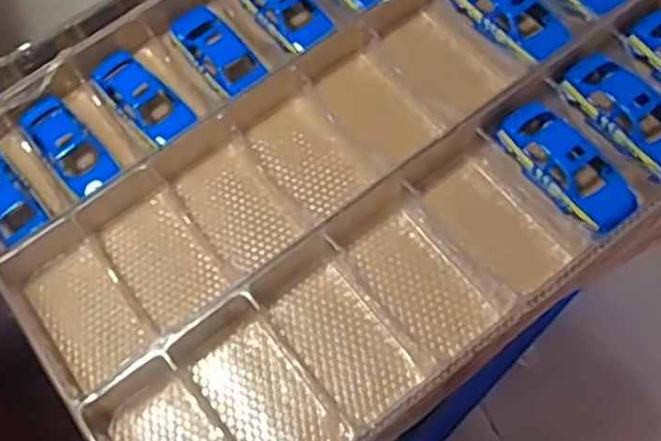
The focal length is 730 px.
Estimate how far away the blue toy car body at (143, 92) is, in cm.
69.9
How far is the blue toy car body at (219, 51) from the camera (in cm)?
71.9
